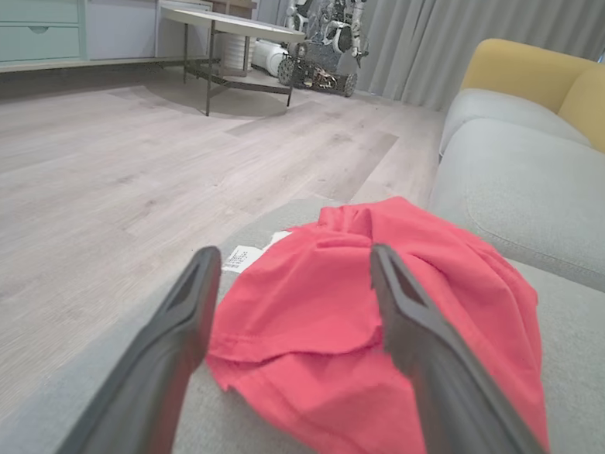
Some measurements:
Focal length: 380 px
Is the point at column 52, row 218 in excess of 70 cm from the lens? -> yes
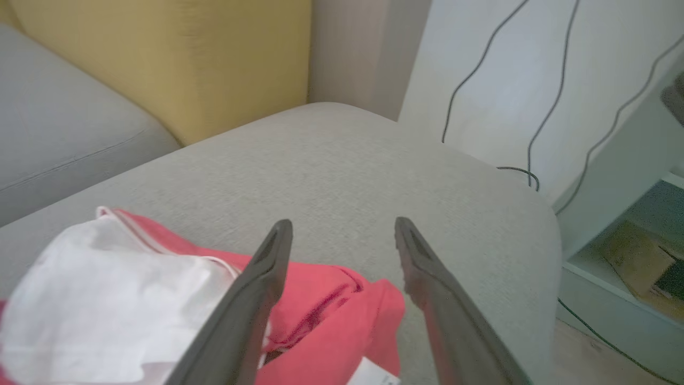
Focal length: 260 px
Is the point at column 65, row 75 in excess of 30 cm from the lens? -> yes
